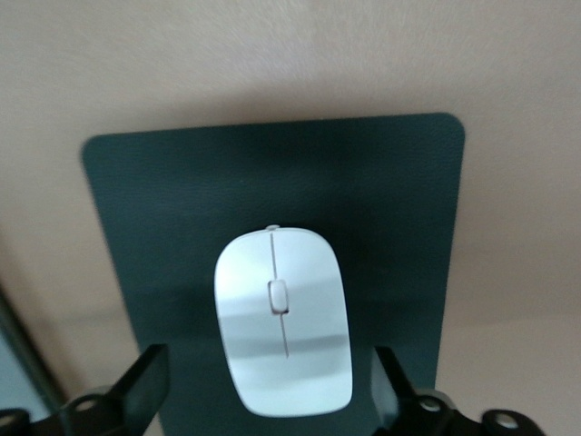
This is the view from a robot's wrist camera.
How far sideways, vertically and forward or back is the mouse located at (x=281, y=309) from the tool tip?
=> Right by 0.5 cm / up by 2.2 cm / back by 0.1 cm.
